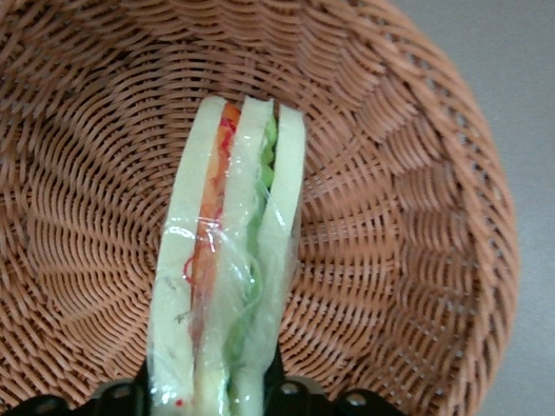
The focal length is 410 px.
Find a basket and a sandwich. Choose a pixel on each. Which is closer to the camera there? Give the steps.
Basket: pixel (73, 76), depth ≈ 21.2 cm
Sandwich: pixel (225, 264), depth ≈ 14.3 cm
Comparison: 14.3 < 21.2
Closer: sandwich
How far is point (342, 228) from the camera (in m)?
0.212
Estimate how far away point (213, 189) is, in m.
0.154
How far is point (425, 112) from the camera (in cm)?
15.8
